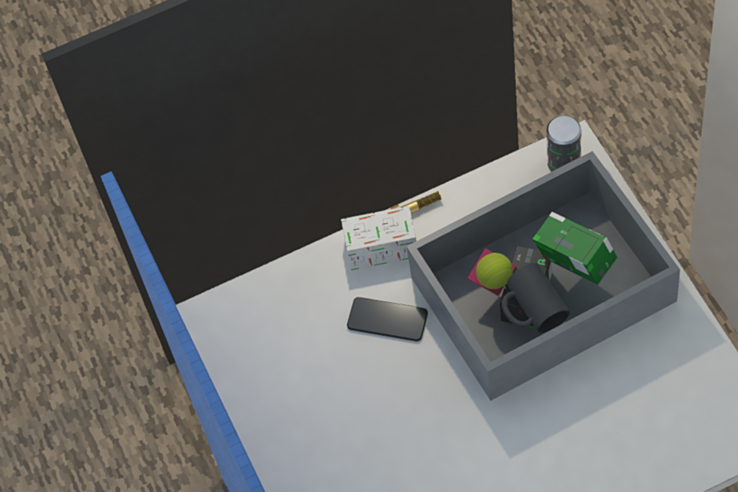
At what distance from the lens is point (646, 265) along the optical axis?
352.0 centimetres

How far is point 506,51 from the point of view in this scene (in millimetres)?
4025

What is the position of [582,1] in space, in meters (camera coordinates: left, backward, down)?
(-0.552, -4.868, -0.631)

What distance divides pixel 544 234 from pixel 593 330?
0.635 ft

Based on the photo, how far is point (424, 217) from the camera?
363.9cm

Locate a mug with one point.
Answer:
(535, 299)

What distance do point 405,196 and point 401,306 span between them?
0.81 metres

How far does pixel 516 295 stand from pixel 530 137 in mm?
1325

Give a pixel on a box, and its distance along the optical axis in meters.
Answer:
[575, 247], 3.378 meters

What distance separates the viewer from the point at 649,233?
3.44 m

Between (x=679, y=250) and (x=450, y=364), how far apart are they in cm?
117.6

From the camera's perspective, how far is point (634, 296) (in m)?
3.39

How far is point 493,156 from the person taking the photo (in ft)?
14.24

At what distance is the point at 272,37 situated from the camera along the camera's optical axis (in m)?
3.63

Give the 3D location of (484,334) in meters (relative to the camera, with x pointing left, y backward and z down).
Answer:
(-0.215, -3.495, 0.165)

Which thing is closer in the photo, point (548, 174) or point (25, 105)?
point (548, 174)

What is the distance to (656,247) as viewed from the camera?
3421 mm

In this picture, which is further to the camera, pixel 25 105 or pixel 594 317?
pixel 25 105

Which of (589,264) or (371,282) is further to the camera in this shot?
(371,282)
